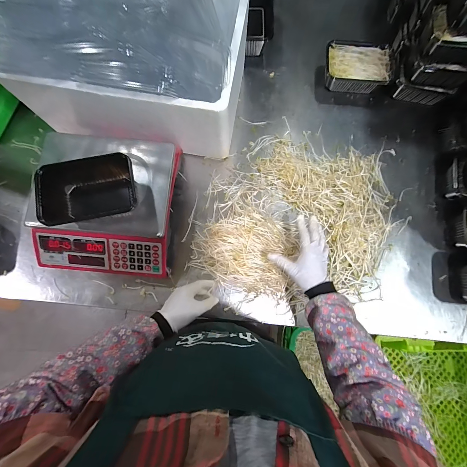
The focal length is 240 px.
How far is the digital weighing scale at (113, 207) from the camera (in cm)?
55.4
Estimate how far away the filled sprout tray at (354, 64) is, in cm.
67.9
